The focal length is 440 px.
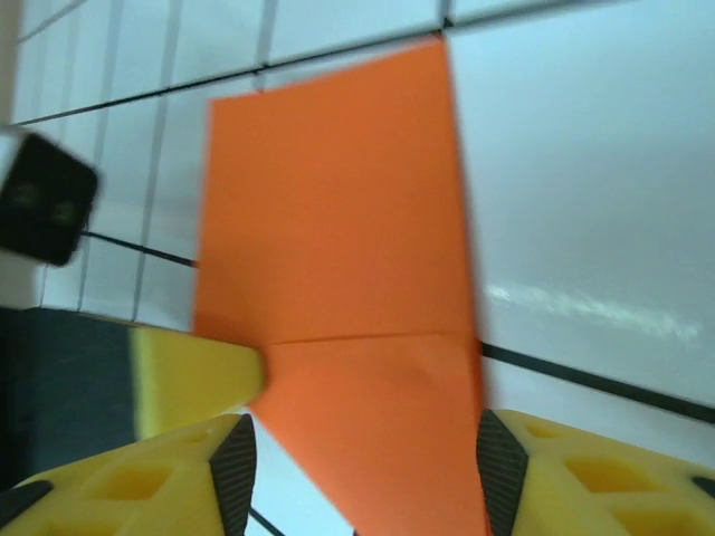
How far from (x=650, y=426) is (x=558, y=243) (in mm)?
49

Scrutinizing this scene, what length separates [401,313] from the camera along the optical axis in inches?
5.79

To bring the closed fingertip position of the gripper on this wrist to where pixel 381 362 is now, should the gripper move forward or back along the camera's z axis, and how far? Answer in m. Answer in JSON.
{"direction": "forward", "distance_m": 0.057}

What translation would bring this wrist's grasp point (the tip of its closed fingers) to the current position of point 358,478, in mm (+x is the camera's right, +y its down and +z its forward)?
(-2, 38, 61)

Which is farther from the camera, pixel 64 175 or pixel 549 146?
pixel 64 175

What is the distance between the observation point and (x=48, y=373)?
4.84 inches

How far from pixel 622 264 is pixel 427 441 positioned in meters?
0.077

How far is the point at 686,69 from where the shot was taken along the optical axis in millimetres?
102

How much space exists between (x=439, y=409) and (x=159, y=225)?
0.210m

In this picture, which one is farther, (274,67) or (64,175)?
(274,67)

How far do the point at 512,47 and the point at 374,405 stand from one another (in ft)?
0.397

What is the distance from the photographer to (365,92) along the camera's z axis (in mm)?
165

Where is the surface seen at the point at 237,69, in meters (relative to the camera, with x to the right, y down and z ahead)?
(-0.061, -0.103, 0.223)

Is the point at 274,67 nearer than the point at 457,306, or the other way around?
the point at 457,306

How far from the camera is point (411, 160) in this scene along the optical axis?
0.150 metres

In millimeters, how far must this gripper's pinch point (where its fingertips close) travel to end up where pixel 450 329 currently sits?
53

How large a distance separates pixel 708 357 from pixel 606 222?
38 millimetres

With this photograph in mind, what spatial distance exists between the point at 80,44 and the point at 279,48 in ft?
0.962

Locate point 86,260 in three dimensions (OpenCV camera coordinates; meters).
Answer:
(-0.213, -0.010, 0.345)

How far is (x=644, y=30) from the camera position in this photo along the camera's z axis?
0.355 feet

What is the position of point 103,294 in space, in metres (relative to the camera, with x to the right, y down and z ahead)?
(-0.185, 0.016, 0.320)

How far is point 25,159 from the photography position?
5.80 inches

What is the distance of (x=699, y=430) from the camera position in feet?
0.319

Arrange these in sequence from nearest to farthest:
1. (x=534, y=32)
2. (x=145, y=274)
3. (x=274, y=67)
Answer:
(x=534, y=32) → (x=274, y=67) → (x=145, y=274)

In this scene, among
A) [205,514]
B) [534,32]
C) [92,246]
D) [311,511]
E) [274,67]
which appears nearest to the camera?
[205,514]

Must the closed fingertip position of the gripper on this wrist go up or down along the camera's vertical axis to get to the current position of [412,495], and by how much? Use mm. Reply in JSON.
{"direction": "down", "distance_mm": 37}

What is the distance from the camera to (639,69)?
0.108 meters
